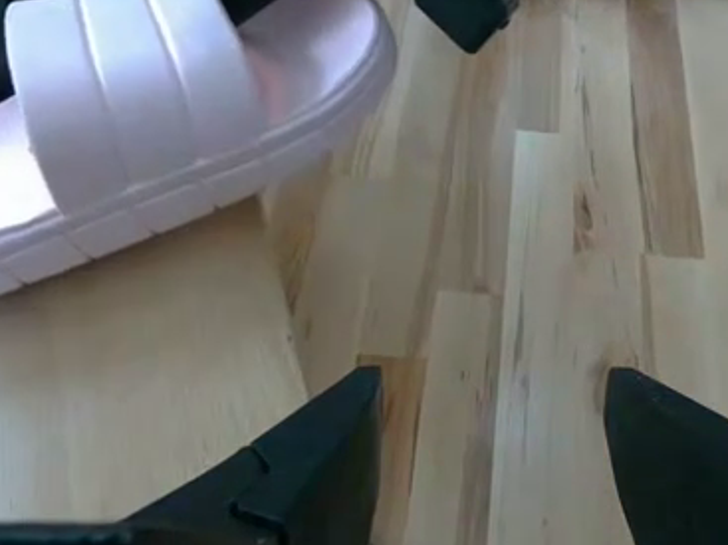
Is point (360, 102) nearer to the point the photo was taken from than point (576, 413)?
Yes
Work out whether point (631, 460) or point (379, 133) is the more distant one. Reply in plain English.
That would be point (379, 133).
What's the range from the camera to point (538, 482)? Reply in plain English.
351 mm from the camera.
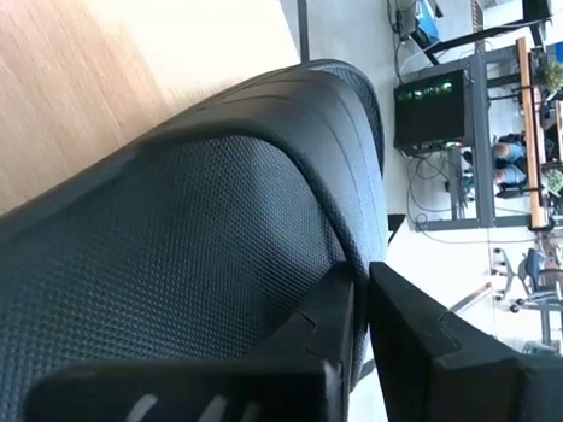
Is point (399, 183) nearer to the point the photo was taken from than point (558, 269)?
Yes
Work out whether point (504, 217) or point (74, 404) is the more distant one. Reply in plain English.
That would be point (504, 217).
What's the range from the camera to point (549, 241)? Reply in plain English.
4343 mm from the camera.
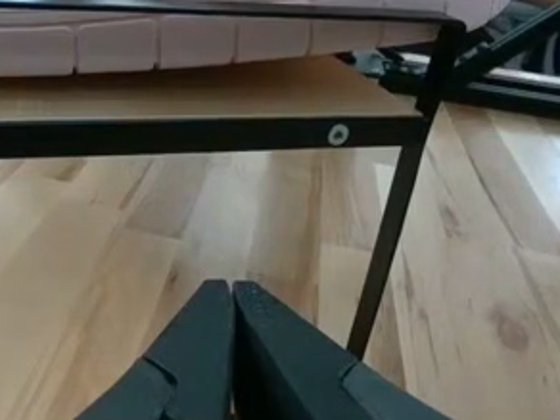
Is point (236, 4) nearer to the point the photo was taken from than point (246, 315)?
No
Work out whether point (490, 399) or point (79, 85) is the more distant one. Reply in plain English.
That would be point (490, 399).
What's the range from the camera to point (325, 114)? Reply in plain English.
199 mm from the camera.
